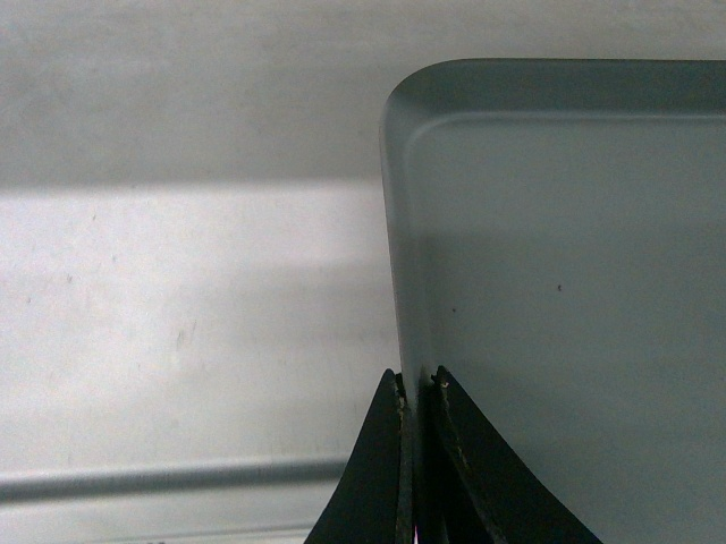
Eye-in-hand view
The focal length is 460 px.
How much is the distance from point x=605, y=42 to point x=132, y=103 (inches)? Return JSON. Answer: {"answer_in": 11.6}
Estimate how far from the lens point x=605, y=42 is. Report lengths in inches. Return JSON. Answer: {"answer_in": 11.7}
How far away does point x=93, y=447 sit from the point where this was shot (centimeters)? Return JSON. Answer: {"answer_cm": 15.8}
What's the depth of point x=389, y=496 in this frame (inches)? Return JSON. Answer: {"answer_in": 2.5}
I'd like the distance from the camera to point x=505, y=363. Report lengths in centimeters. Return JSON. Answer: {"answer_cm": 10.9}
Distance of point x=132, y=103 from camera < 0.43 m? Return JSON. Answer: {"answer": true}
